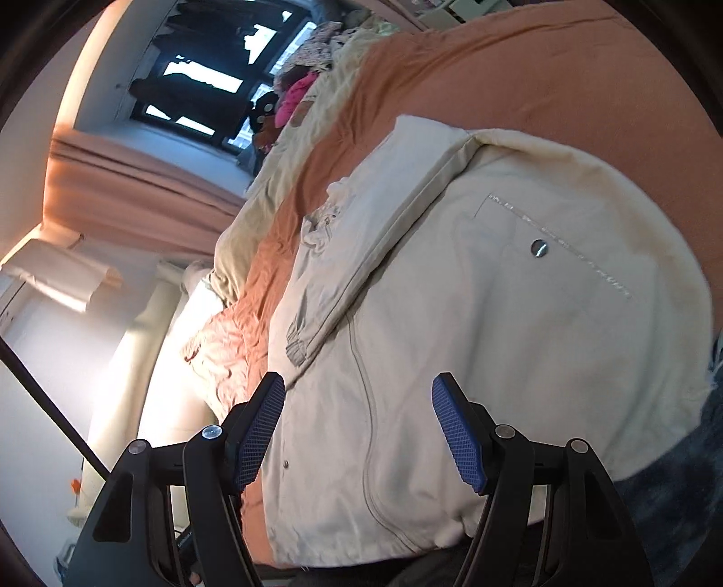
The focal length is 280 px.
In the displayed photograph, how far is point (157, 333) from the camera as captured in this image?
121.8 centimetres

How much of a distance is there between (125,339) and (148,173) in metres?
0.86

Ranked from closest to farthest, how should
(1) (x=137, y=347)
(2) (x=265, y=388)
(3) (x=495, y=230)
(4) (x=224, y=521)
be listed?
1. (4) (x=224, y=521)
2. (2) (x=265, y=388)
3. (3) (x=495, y=230)
4. (1) (x=137, y=347)

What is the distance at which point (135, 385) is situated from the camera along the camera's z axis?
94.0 cm

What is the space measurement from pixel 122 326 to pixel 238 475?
1674mm

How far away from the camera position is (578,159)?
0.15m

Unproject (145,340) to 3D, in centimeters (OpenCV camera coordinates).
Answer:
(-108.6, 18.7, 113.9)

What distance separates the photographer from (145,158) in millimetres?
983

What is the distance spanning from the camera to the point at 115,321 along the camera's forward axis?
3.724 feet

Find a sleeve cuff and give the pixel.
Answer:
[298, 342]

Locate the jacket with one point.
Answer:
(497, 339)

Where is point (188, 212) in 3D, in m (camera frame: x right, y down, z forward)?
(-0.886, -0.473, 1.227)

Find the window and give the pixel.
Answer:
[203, 76]

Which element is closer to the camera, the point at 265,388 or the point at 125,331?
the point at 265,388

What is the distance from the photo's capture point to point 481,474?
61 mm

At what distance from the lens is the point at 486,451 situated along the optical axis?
66mm

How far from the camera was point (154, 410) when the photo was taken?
92.7cm

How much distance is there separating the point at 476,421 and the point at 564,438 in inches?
3.27

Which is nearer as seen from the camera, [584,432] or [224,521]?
[224,521]

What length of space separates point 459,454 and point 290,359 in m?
0.39
